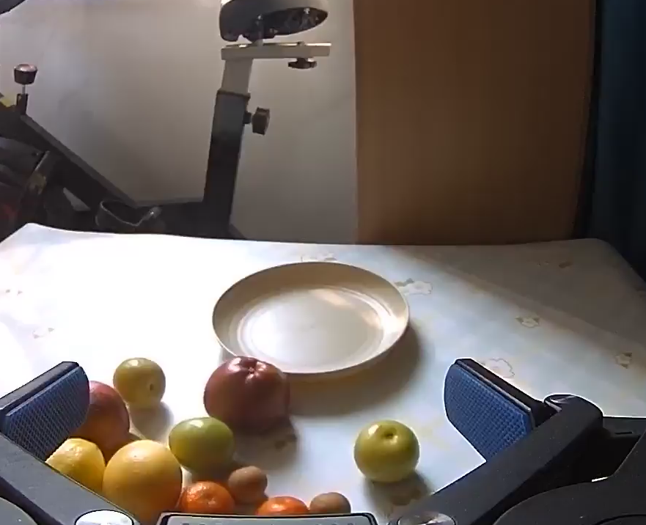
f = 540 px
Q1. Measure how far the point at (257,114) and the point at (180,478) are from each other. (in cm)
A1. About 77.9 cm.

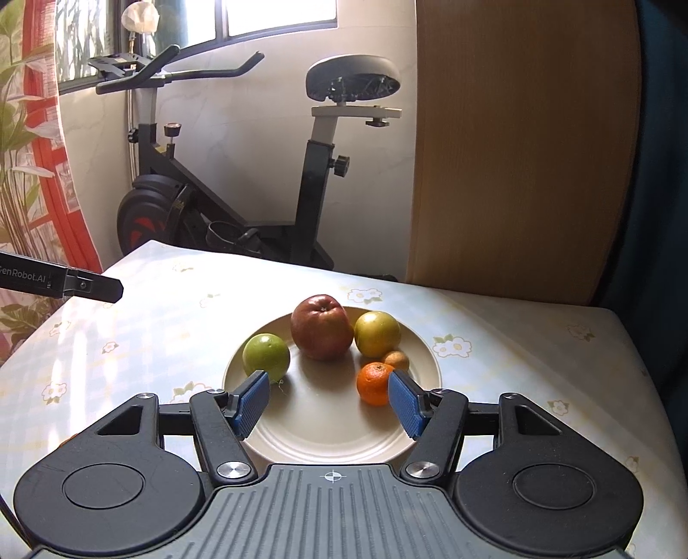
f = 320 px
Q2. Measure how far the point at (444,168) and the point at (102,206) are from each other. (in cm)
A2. About 128.3 cm.

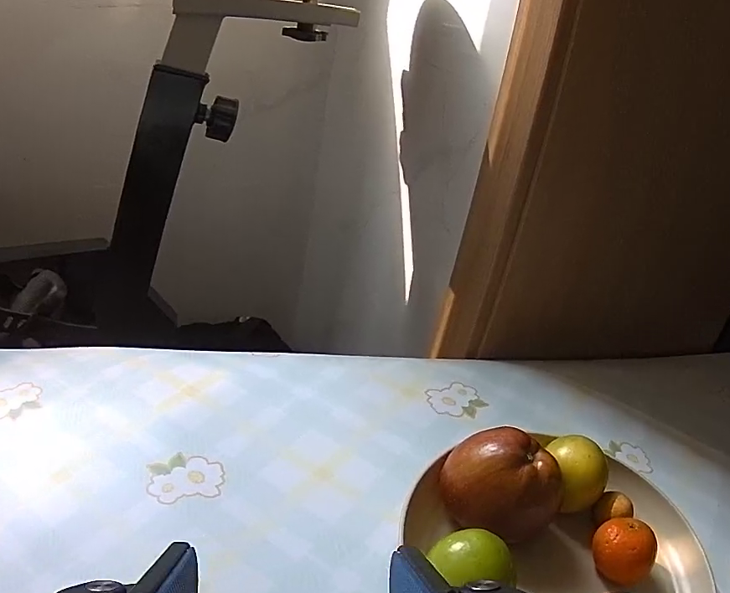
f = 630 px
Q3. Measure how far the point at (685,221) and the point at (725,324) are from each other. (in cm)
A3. About 17.6 cm.

